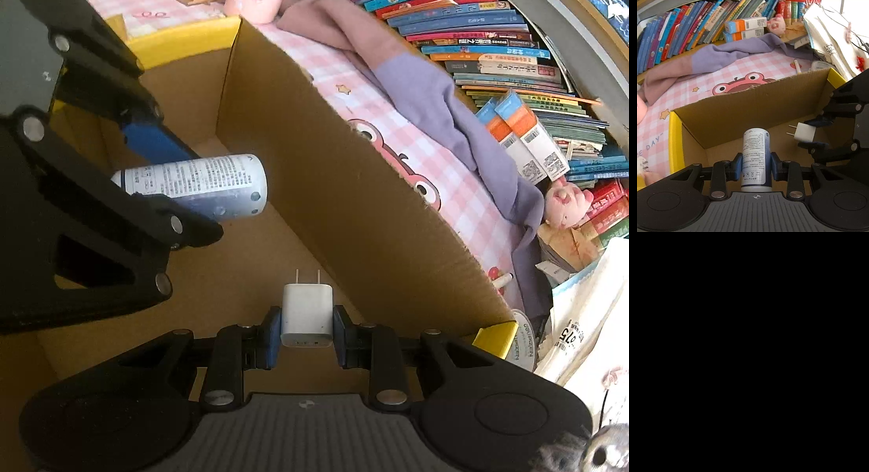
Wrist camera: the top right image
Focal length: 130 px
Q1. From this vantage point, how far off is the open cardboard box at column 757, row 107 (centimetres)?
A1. 18.9 cm.

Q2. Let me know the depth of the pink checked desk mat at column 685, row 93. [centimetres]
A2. 33.7 cm, roughly.

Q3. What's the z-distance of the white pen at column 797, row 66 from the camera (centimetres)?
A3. The camera is 36.3 cm from the white pen at column 797, row 66.

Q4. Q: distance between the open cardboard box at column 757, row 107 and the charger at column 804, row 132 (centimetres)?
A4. ~7.6 cm

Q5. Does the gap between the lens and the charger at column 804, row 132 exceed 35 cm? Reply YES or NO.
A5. NO

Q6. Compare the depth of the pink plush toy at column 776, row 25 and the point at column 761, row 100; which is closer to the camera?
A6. The closer one is the point at column 761, row 100.

